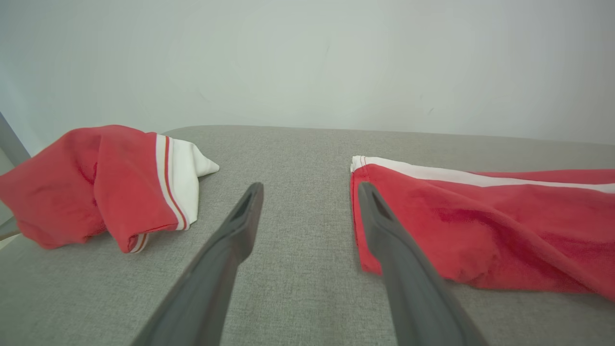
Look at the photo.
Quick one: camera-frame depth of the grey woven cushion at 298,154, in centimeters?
35.4 centimeters
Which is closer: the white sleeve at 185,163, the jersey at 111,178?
the jersey
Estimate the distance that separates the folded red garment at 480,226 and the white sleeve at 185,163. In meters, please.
0.304 meters
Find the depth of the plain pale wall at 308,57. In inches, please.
21.4 inches
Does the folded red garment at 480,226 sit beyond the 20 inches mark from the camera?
no
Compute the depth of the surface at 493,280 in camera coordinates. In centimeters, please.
18.2 centimeters
